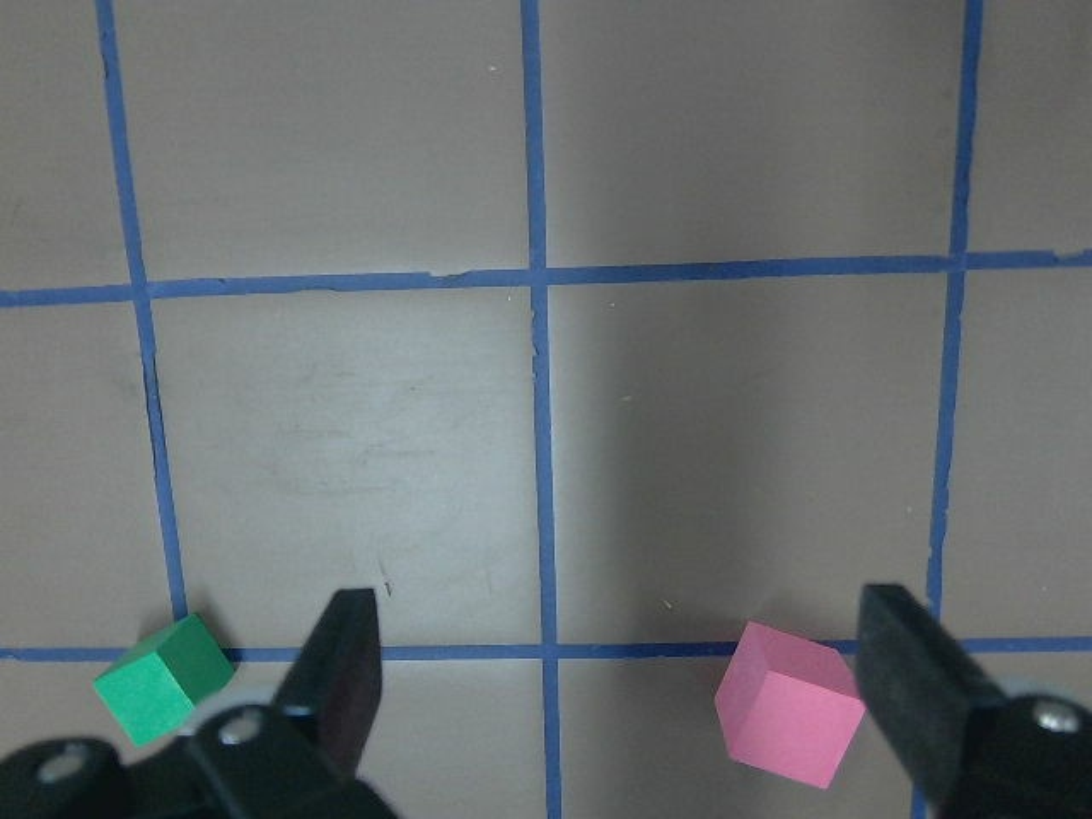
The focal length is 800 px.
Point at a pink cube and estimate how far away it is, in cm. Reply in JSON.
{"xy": [785, 703], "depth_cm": 44.4}
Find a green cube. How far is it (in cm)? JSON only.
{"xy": [162, 678], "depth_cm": 46.8}
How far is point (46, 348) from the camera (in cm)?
48.5
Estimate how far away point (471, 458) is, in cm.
48.9
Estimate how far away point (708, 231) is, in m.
0.457
